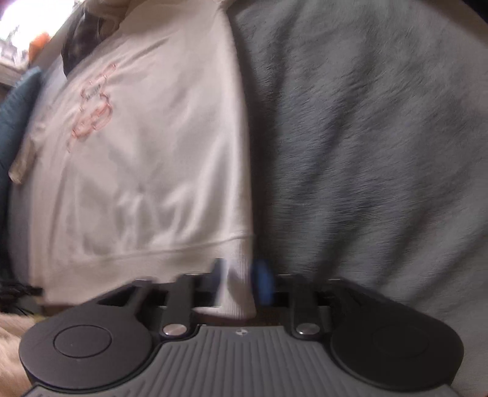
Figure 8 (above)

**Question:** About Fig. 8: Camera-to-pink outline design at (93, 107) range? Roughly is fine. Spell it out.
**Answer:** thirty-two centimetres

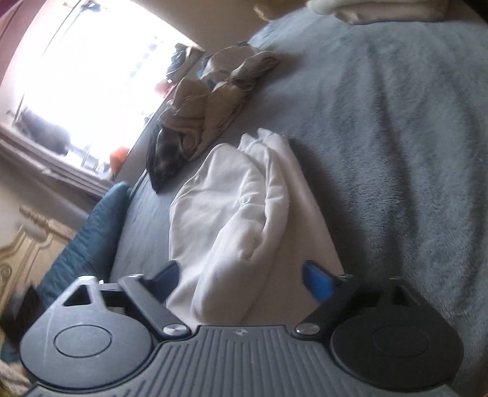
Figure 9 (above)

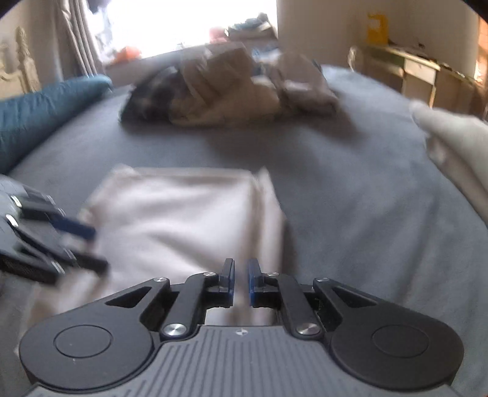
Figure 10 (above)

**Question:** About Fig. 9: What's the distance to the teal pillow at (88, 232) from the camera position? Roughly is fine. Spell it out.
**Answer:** ninety-three centimetres

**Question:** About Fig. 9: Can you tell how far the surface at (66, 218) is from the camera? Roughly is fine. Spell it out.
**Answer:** one hundred forty-four centimetres

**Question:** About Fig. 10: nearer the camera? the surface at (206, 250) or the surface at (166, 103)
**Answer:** the surface at (206, 250)

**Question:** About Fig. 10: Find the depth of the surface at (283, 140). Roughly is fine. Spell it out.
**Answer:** thirty-seven centimetres

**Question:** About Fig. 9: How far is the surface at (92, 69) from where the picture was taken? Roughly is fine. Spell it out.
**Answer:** one hundred seventy-two centimetres

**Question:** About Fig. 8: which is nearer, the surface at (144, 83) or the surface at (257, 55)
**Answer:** the surface at (257, 55)

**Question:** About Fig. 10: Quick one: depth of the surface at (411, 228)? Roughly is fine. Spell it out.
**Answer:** twenty-one centimetres

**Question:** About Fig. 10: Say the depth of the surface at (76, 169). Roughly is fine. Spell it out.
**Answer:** thirty-nine centimetres

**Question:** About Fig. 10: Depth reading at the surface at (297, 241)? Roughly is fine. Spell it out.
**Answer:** twenty-two centimetres

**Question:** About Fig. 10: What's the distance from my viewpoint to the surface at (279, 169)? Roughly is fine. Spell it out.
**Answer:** thirty-one centimetres

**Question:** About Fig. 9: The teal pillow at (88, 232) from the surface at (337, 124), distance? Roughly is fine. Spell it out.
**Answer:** one hundred twelve centimetres

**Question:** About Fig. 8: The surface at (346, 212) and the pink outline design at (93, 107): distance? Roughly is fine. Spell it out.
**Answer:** forty-three centimetres

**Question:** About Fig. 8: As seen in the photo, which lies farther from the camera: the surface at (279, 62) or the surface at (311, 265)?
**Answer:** the surface at (279, 62)

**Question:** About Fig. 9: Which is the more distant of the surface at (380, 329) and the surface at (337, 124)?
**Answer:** the surface at (337, 124)

